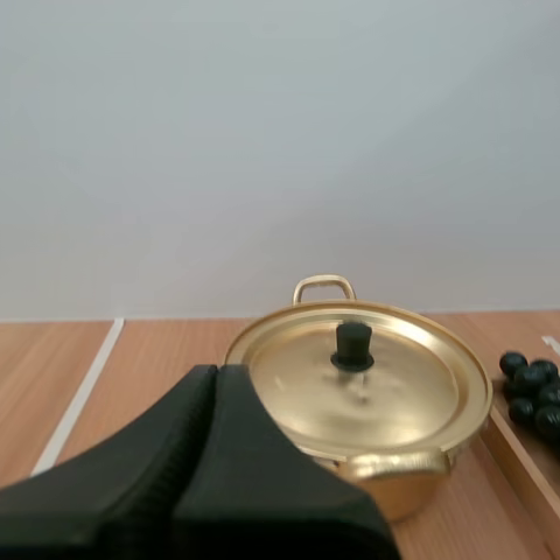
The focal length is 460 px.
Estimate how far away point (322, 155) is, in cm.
44.1
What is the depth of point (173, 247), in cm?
47.4
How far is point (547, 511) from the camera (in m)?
0.256
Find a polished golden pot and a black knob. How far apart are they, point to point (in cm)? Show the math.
Polished golden pot: at (384, 399), depth ≈ 26.2 cm
Black knob: at (352, 356), depth ≈ 28.4 cm
Gap in the image plane ≈ 2.6 cm
Depth gap = 28.4 − 26.2 = 2.2 cm
Straight-line distance = √(gap in the image plane² + depth gap²) = √(2.6² + 2.2²) = 3.4 cm
